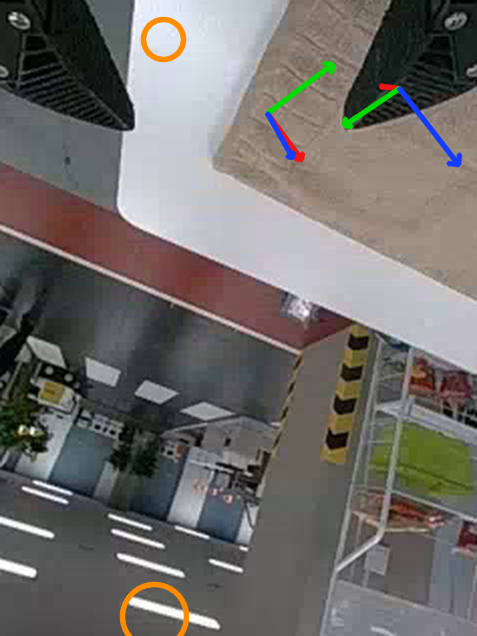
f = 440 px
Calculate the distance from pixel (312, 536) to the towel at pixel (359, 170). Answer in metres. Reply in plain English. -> Estimated: 2.15 m.
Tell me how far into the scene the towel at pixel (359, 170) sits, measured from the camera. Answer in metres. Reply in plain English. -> It's 0.38 m away.
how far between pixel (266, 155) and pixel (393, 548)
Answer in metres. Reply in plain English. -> About 2.40 m apart.
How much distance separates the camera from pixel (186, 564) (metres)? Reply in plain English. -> Its depth is about 9.01 m.
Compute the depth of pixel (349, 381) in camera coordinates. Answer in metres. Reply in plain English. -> Maybe 2.46 m.
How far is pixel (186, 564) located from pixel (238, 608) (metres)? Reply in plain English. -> The distance is about 7.32 m.
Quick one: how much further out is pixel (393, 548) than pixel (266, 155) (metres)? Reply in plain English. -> The gap is 1.86 m.
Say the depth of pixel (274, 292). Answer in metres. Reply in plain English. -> I'd say 2.59 m.
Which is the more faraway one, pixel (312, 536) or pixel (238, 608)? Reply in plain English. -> pixel (238, 608)
